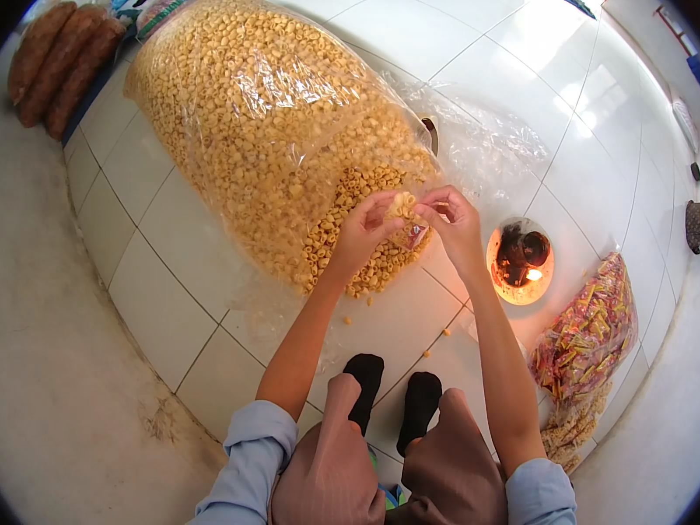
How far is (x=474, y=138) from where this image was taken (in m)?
0.498

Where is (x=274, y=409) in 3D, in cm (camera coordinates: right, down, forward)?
(-8.5, 16.5, 26.2)

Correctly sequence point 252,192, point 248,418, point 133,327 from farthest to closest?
point 133,327, point 252,192, point 248,418

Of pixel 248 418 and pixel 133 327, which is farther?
pixel 133 327

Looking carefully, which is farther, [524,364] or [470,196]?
[470,196]

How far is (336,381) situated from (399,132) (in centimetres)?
44.2

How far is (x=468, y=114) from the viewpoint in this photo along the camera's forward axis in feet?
1.844

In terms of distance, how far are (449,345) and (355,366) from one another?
209mm

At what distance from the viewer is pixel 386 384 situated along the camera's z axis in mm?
551

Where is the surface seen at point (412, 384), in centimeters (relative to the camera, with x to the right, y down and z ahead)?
(13.8, 26.4, 53.2)

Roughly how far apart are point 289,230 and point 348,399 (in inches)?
12.07

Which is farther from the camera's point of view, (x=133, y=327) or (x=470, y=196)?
(x=133, y=327)

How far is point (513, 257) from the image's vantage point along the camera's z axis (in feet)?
1.662

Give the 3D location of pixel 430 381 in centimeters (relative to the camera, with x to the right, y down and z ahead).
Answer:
(17.8, 26.1, 53.1)

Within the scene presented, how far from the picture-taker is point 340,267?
337mm

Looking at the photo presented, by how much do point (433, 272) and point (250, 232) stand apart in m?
0.371

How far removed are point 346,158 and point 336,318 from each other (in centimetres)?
31.8

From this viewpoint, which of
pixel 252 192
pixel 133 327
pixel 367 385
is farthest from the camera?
pixel 133 327

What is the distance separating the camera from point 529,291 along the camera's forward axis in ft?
1.703

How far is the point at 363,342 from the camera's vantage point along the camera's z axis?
557mm

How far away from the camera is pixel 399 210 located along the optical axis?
0.321 metres

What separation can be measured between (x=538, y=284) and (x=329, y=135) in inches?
21.93

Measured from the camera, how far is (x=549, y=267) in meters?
0.513
